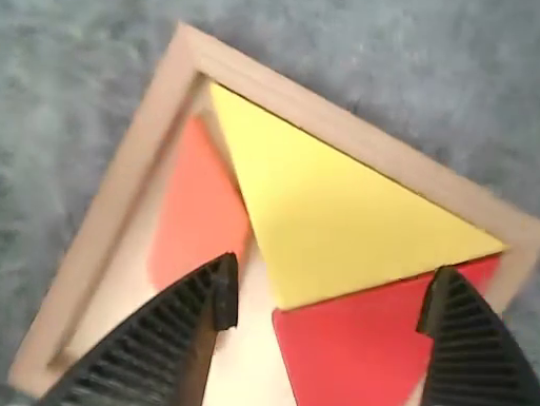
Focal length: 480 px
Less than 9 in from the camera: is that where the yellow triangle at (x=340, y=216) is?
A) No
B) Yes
B
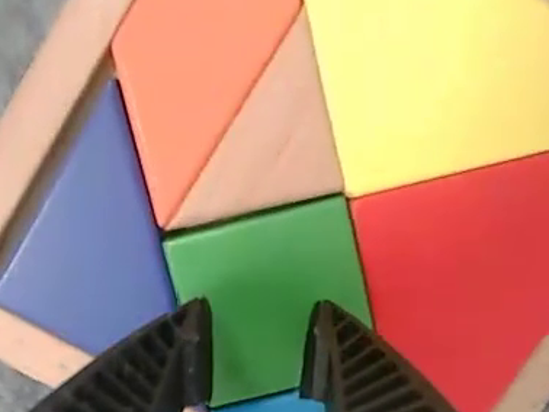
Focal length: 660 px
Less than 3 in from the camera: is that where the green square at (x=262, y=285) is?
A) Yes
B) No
B
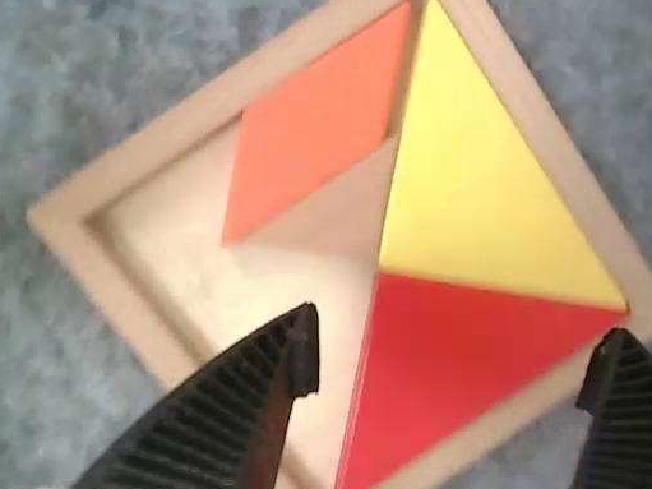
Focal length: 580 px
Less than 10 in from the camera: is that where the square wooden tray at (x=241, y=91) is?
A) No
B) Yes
B
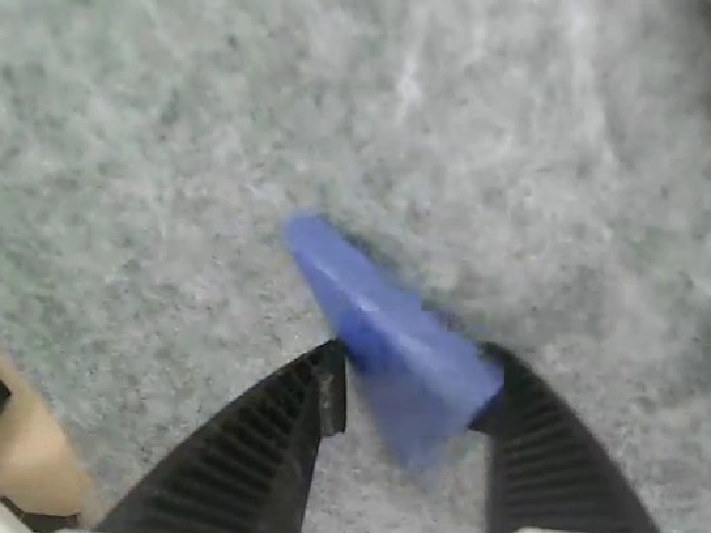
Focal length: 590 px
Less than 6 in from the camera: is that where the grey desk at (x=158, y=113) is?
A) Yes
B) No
A
